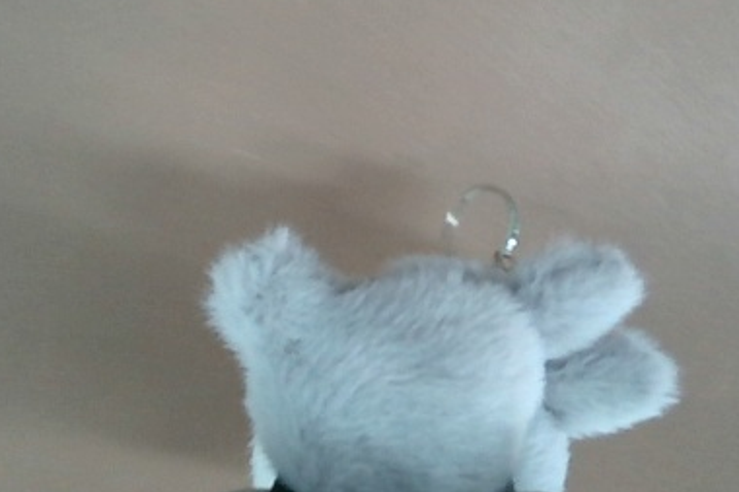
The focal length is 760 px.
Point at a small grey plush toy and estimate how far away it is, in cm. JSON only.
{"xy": [424, 386], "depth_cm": 12.2}
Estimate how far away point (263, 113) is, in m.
0.22
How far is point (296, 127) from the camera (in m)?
0.22
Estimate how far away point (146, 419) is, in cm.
23.3
